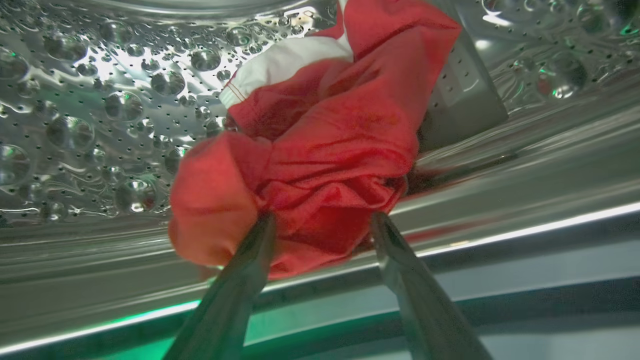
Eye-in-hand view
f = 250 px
- the spot at (319, 53) z-depth: 0.181 meters
- the spot at (318, 63) z-depth: 0.180 meters
- dist the spot at (319, 53) to the spot at (318, 63): 0.008 meters
